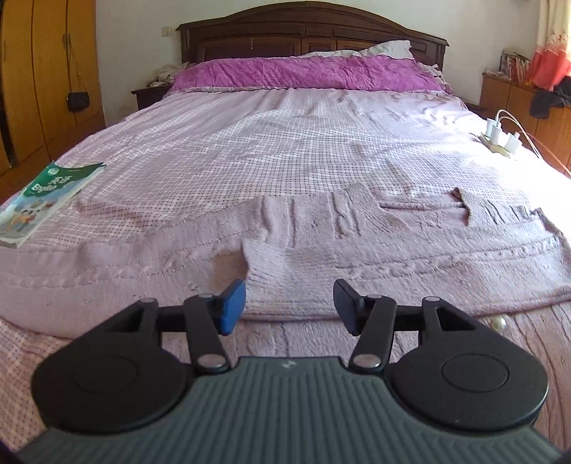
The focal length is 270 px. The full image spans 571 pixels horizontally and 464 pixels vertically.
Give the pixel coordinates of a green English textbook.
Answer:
(43, 199)

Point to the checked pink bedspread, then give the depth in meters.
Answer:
(285, 142), 0.520 meters

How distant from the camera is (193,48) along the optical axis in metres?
1.671

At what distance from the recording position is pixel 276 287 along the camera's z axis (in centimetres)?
20.6

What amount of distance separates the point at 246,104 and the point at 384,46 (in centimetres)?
133.0

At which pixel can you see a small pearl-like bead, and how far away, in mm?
[499,324], 154 mm

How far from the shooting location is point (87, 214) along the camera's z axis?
0.986ft

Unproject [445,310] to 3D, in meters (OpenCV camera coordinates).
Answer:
(0.057, 0.033, 0.081)

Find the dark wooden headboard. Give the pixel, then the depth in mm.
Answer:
(306, 32), 1613 mm

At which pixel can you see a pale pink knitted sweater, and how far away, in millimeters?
[357, 250], 242 millimeters

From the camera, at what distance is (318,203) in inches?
11.97

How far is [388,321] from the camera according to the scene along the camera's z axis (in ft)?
0.259

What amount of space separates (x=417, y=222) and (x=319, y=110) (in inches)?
24.91

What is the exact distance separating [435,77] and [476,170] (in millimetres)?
1517

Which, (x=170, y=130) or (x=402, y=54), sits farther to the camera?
(x=402, y=54)

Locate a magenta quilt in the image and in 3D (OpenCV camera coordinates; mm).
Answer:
[303, 72], at (78, -791, 1277)

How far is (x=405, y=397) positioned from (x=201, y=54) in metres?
2.193

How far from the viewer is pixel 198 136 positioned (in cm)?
58.2

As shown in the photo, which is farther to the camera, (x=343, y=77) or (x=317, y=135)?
(x=343, y=77)

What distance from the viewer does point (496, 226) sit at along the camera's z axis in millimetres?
270

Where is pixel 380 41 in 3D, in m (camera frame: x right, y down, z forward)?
(0.697, -1.365, 1.617)

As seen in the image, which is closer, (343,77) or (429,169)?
(429,169)

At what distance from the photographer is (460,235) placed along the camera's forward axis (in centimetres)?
25.7
